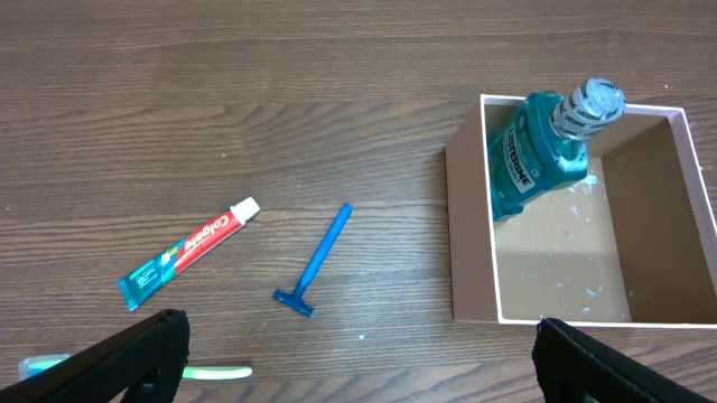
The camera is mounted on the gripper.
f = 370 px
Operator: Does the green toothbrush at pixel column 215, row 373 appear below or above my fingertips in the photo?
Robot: Below
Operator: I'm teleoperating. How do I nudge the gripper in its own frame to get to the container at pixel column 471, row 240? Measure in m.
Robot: 0.096m to the right, 0.094m down, 0.196m forward
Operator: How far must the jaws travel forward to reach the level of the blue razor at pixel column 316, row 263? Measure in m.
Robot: Approx. 0.213m
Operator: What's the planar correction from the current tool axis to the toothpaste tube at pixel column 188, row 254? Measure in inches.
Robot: 6.3in to the left, 4.7in down
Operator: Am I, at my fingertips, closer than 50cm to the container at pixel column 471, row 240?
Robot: Yes
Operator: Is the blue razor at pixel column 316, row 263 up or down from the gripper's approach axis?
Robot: Down
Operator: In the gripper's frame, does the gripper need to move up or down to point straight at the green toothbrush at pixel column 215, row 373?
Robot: Down
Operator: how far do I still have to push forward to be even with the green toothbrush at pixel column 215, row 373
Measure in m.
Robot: Approx. 0.146m
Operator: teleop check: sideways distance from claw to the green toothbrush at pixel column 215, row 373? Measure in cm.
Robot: 12.5cm to the left
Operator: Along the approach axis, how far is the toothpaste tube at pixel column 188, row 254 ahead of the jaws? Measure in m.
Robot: Approx. 0.210m
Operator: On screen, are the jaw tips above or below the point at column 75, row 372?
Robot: Above
